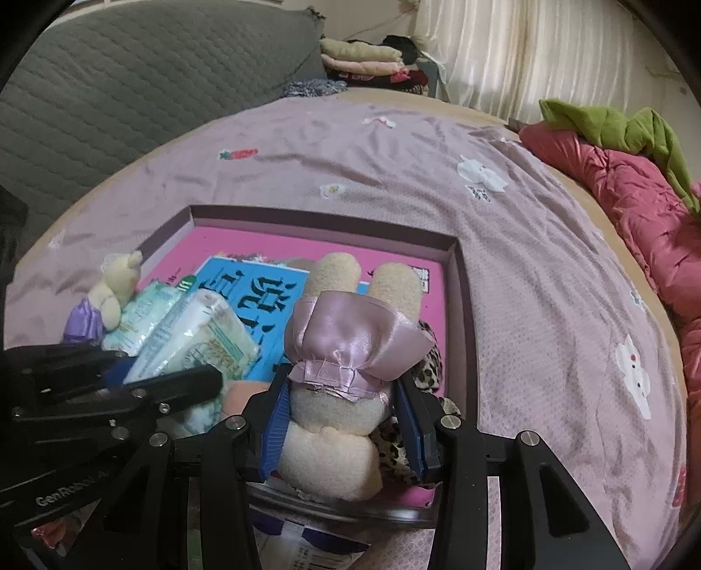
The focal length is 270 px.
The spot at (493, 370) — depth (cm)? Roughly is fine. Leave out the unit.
17

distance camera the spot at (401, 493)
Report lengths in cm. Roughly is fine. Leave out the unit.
11

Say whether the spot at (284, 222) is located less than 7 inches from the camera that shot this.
nope

